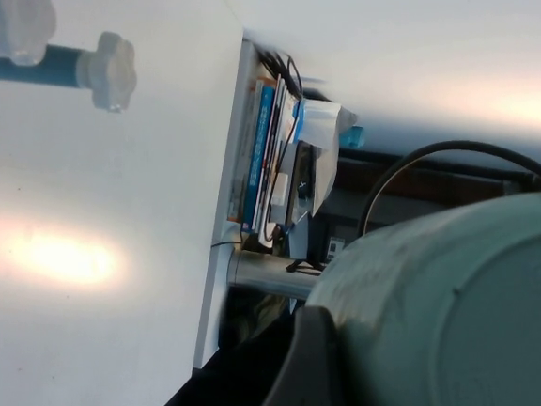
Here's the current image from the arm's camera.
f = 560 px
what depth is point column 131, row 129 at 18.2 inches
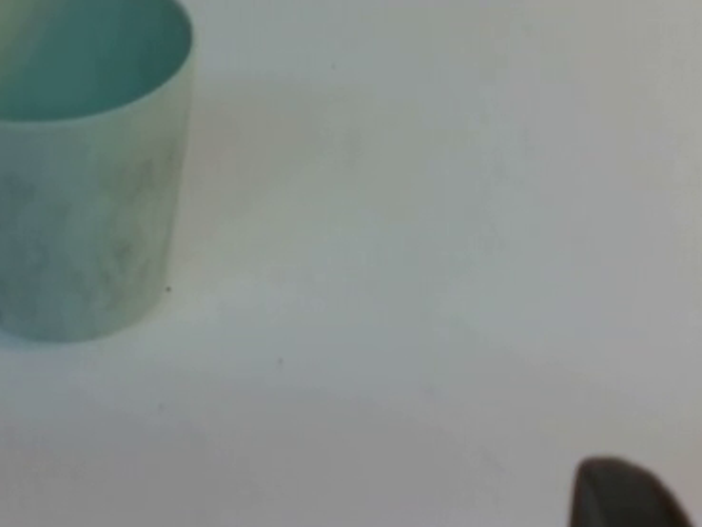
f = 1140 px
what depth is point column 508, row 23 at 18.8 inches
